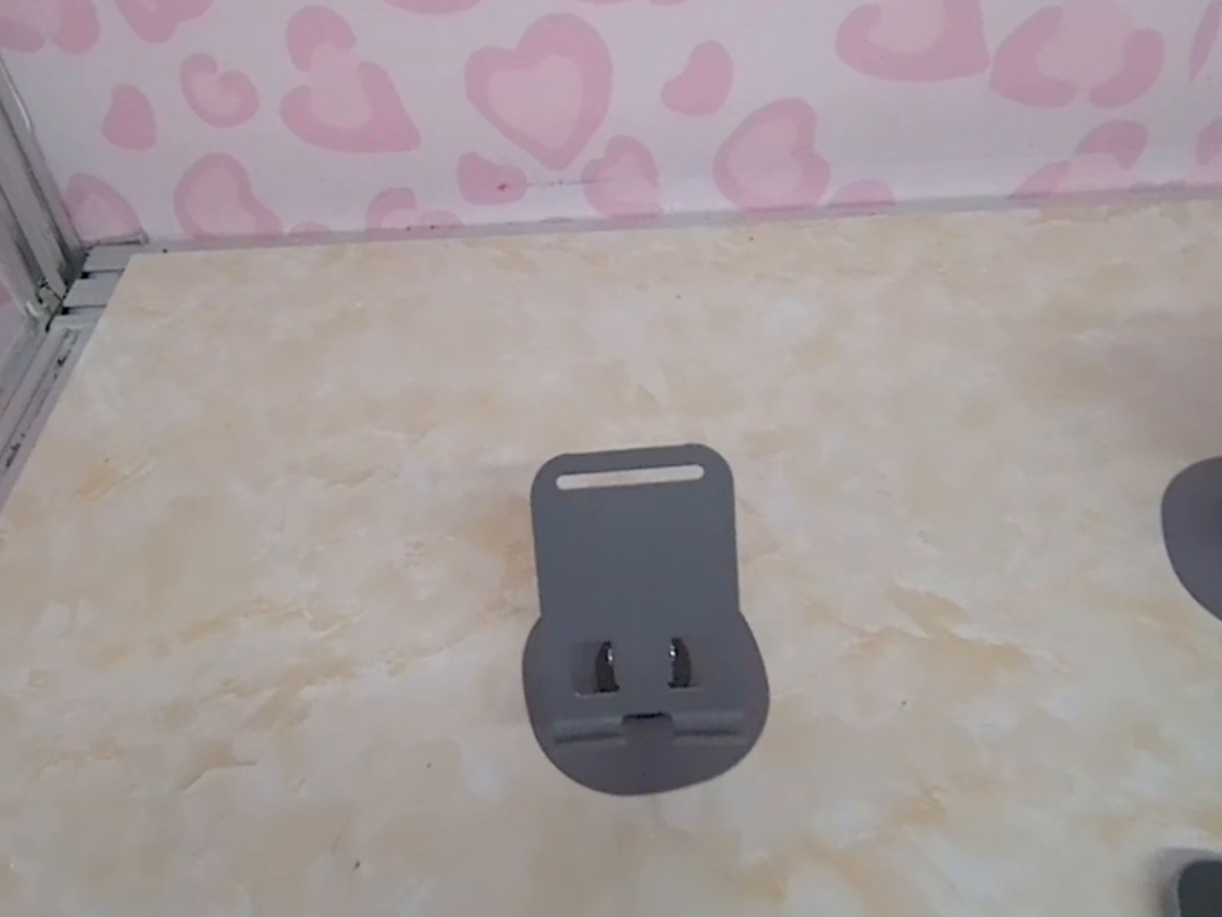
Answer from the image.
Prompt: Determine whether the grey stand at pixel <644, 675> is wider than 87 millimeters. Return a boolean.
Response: False

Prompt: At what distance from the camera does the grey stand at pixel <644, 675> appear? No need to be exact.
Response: 324 millimeters

